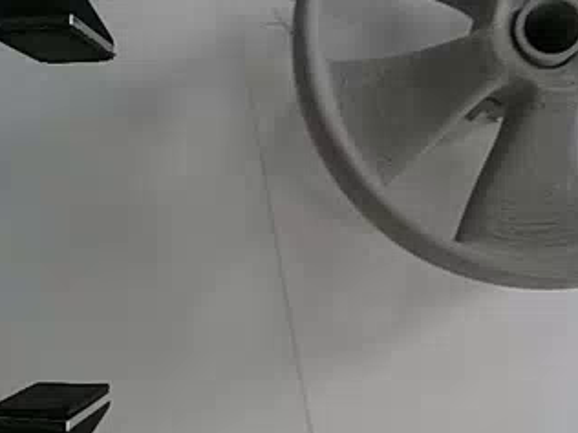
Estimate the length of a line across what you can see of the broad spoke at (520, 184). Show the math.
Actual size ~ 8.4 cm
Edges: (509, 109), (531, 250)
Size in pixels = sqrt((531 - 509)**2 + (250 - 109)**2) = 143 px
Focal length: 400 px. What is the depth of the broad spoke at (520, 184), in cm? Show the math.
Distance from the camera = focal length * actual size / size in pixels = 400 * 8.4 / 143 = 23.5 cm
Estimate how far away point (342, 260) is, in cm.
33.9
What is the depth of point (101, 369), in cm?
36.0
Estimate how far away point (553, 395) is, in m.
0.317
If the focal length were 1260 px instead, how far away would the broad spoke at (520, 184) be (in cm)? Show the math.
Distance from the camera = focal length * actual size / size in pixels = 1260 * 8.4 / 143 = 74.0 cm
